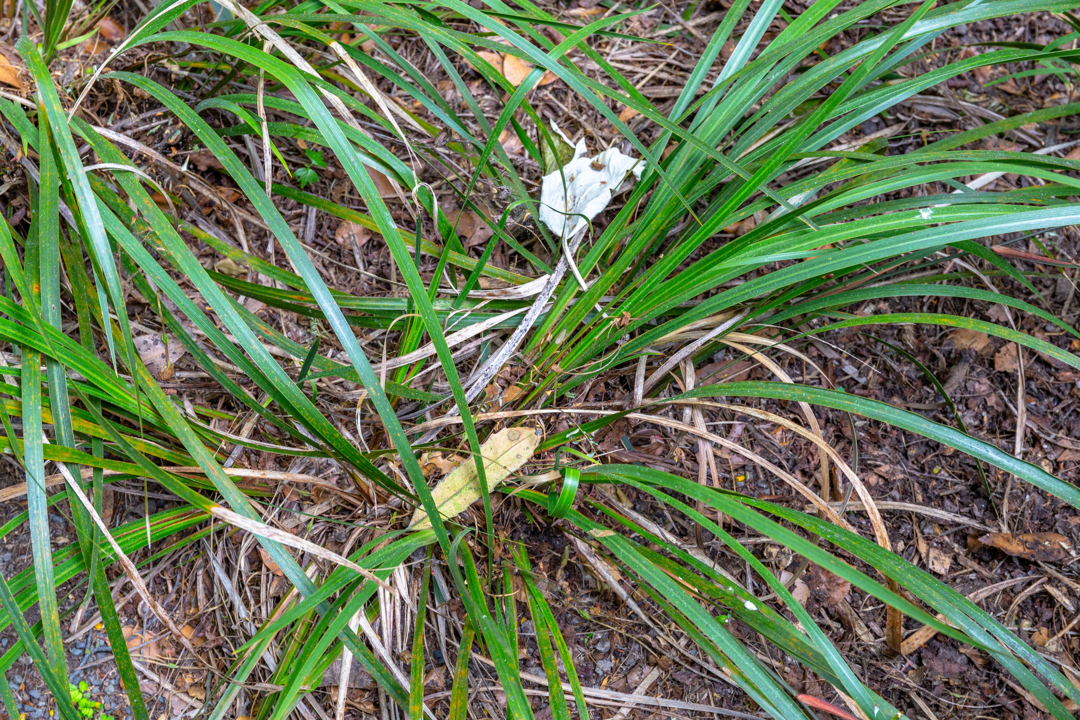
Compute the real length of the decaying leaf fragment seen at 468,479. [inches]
4 inches

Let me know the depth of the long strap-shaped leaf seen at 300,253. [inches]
17 inches

